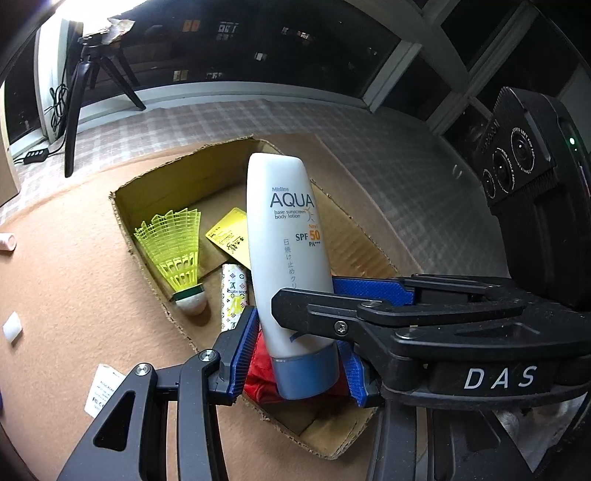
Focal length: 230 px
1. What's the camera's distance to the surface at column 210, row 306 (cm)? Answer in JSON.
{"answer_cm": 18.4}
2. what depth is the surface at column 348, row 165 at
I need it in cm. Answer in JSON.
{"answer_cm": 39.8}
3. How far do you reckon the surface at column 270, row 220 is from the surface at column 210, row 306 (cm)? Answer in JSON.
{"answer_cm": 11.6}
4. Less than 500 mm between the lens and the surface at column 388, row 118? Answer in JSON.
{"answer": false}
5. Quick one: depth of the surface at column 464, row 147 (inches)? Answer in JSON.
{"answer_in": 39.5}
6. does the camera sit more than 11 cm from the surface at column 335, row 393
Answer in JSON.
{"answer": true}
